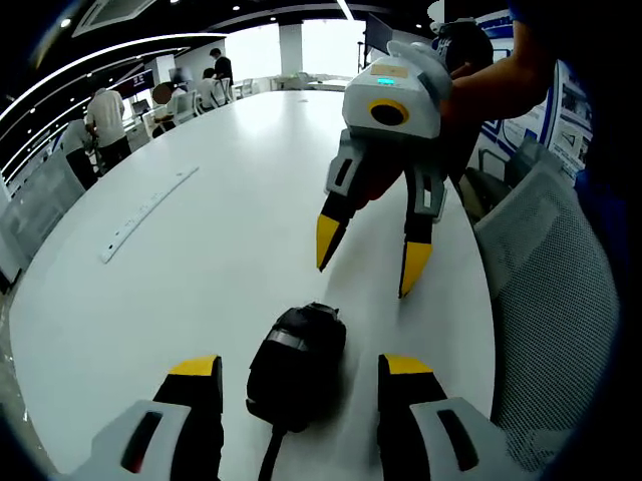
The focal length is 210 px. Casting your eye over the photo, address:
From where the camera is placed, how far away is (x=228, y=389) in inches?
6.06

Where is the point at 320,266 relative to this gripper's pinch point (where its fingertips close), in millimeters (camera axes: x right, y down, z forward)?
(8, -47, 84)

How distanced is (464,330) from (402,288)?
0.357ft

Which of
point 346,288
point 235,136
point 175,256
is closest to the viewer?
point 346,288

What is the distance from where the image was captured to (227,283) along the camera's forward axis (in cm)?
22.8

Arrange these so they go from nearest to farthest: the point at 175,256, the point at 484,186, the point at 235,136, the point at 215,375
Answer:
1. the point at 215,375
2. the point at 175,256
3. the point at 235,136
4. the point at 484,186

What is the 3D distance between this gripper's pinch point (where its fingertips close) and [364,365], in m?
0.084

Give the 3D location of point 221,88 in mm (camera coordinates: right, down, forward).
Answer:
(-1374, -2618, 2404)

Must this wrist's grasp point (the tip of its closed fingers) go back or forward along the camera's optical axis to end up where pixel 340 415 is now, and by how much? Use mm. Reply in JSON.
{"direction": "forward", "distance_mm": 25}

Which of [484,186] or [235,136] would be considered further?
[484,186]

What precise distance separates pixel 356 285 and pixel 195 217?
265mm

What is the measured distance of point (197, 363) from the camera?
88 mm

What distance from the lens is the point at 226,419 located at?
0.442ft

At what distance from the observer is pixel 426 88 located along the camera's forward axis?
90 mm

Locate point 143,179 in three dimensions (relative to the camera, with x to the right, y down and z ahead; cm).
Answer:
(-45.4, -20.5, 43.3)

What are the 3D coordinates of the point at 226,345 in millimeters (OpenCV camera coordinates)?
(-79, 89, 182)

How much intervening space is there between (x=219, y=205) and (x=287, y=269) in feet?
0.579

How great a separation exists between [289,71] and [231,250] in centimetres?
531.2

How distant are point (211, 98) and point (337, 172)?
11.713ft

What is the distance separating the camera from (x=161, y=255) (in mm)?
257

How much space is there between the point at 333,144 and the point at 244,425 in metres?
0.567

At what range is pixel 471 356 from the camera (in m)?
0.160

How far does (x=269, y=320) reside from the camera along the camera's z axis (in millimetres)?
201

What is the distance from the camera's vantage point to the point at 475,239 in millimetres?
272

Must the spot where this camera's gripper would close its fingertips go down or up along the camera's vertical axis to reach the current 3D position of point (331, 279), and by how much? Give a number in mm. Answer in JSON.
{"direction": "up", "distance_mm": 31}

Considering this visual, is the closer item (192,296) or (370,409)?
(370,409)

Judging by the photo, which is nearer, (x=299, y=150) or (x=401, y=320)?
(x=401, y=320)
